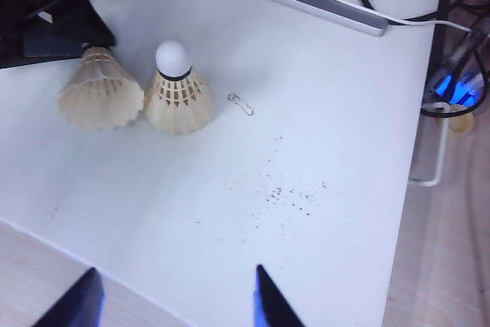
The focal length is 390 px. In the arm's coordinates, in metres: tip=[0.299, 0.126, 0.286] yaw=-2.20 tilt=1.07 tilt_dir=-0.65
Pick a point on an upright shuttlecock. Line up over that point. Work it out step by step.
Upright shuttlecock: pixel (176, 93)
Where the gripper would land: (194, 320)
Offset right in the picture ~ -0.021 m
Offset up in the picture ~ 0.152 m
Picture right, in the arm's axes = (cos(yaw), sin(yaw)) = (cos(-2.20), sin(-2.20)) = (-0.589, -0.808)
Picture up, in the arm's axes = (-sin(yaw), cos(yaw)) = (0.808, -0.589)
Move = offset right * picture right + offset up * picture up = -0.021 * (-0.589, -0.808) + 0.152 * (0.808, -0.589) = (0.135, -0.073) m
New position = tip + move = (0.299, 0.126) + (0.135, -0.073) = (0.434, 0.053) m
Length of the move = sqrt(0.135**2 + (-0.073)**2) = 0.153 m
Lined up before the move (within 0.02 m)? 0.153 >= 0.02, so no
